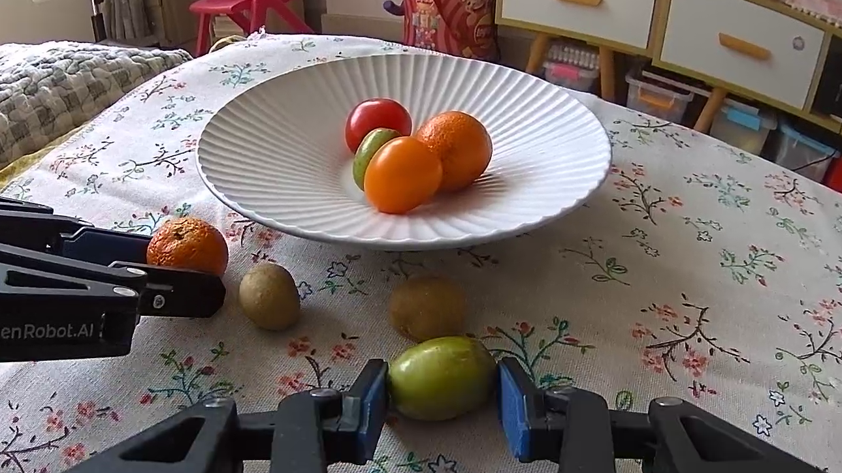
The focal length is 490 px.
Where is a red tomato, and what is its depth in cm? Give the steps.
Position in the image: (388, 113)
Opposite edges: (345, 131), (406, 111)
Apparent span = √((406 - 345)² + (131 - 111)²) = 64 px
Physical span ≈ 3.6 cm
Distance = focal length × physical span / apparent span = 490 × 3.6 / 64 = 27.6 cm
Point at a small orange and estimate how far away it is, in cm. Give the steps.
Position in the image: (458, 137)
Opposite edges: (441, 113), (474, 181)
Apparent span = √((474 - 441)² + (181 - 113)²) = 76 px
Physical span ≈ 3.7 cm
Distance = focal length × physical span / apparent span = 490 × 3.7 / 76 = 23.9 cm
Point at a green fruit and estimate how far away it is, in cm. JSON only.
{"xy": [443, 378], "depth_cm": 13.2}
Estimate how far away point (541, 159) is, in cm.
24.3
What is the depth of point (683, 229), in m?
0.249
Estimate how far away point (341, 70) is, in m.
0.305
